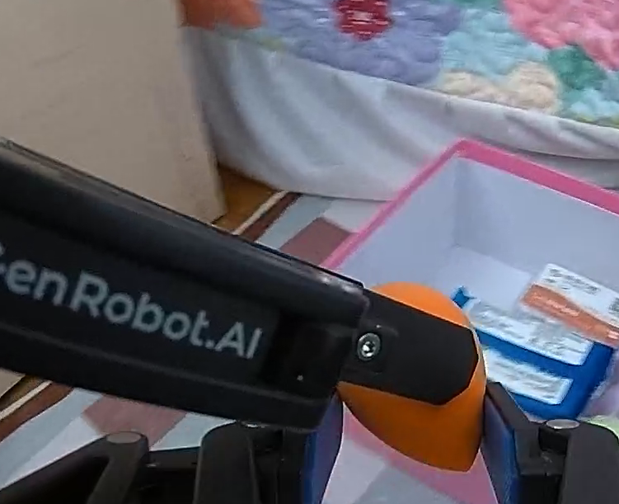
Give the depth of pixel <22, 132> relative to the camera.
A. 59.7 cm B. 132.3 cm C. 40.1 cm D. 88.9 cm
C.
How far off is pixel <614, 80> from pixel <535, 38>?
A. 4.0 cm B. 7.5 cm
B.
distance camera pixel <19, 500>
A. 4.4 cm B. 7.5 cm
B.
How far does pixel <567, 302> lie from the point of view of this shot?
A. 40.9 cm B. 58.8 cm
A.
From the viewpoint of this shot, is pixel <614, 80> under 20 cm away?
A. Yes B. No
B.
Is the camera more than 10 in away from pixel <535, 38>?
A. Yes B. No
A.
